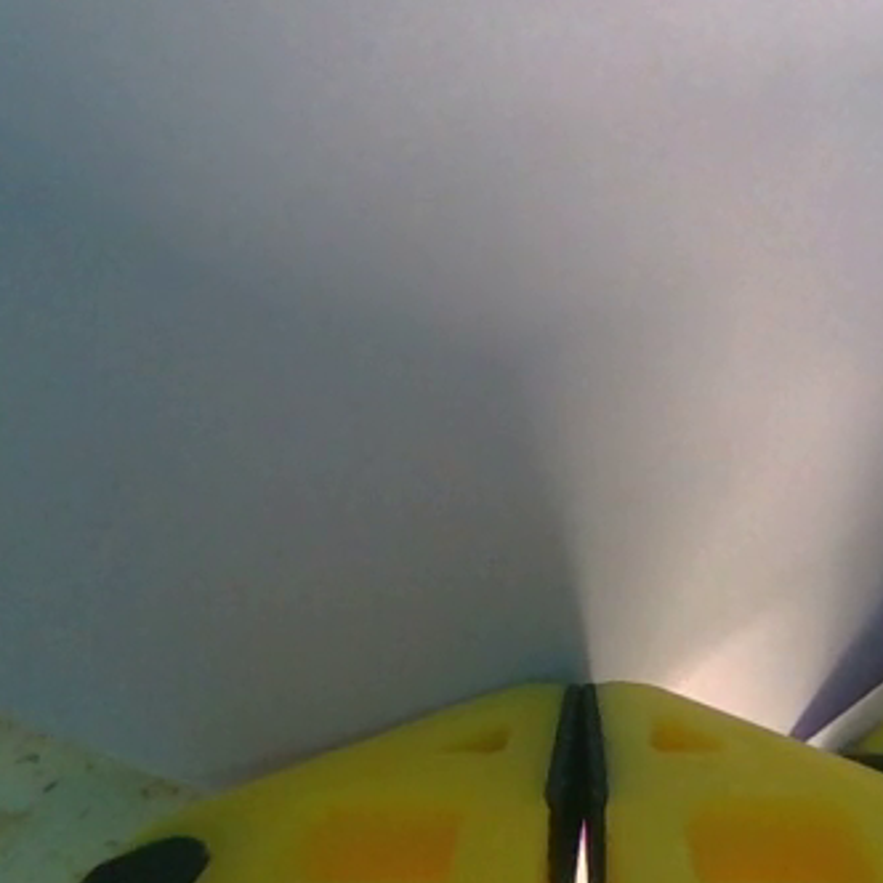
lateral gap from the gripper to the paper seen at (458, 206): Left by 8 millimetres
